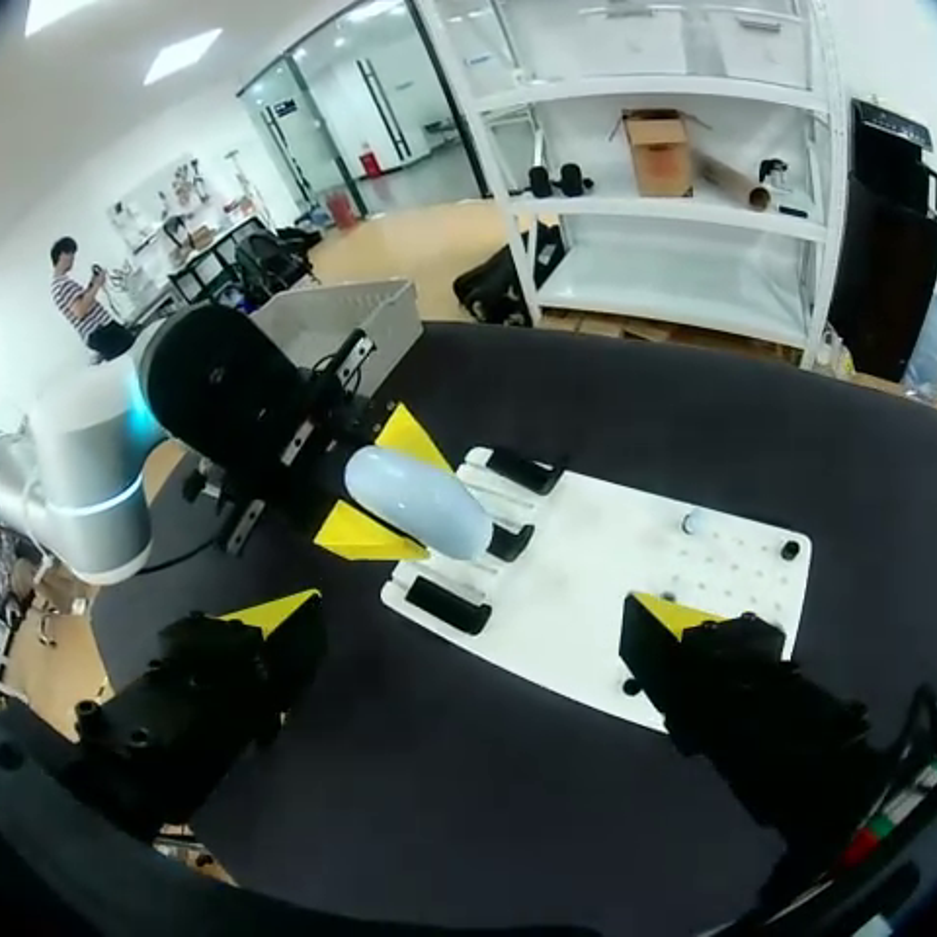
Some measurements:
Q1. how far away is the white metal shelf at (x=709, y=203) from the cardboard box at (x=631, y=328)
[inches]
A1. 24.2 in

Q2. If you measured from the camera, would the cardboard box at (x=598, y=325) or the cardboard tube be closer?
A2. the cardboard tube

